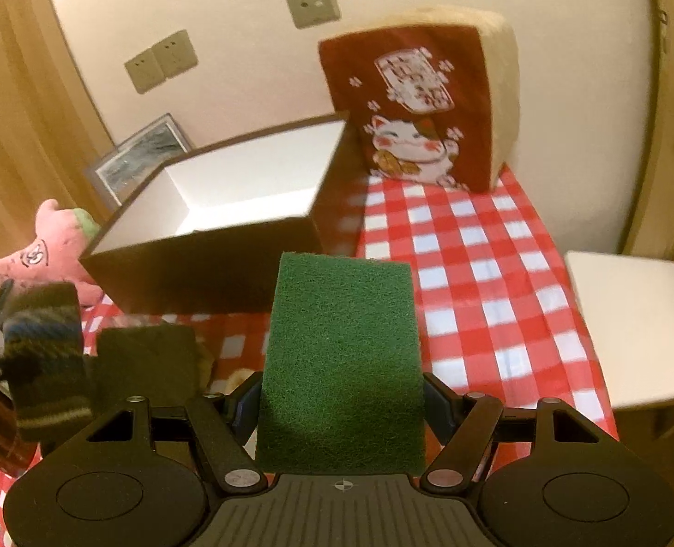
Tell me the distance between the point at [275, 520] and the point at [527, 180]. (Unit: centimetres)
82.3 cm
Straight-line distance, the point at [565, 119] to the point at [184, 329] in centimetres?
78.8 cm
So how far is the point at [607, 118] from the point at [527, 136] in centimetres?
21.9 cm
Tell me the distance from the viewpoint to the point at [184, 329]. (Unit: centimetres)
31.7 cm
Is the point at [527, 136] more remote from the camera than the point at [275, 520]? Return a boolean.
true
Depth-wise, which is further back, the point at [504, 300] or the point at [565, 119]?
the point at [565, 119]
